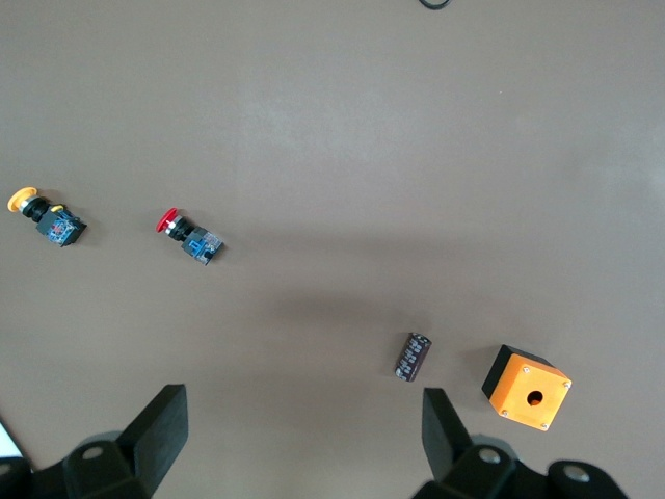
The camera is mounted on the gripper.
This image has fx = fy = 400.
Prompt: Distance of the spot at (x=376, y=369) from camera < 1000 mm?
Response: yes

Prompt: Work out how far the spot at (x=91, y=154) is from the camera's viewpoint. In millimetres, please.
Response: 515

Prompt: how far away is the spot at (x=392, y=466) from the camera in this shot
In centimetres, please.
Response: 60.2

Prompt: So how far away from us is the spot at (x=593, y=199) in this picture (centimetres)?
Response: 53.1

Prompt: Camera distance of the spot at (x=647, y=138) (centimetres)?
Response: 51.7

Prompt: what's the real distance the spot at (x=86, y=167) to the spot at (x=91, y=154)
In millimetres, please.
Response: 19

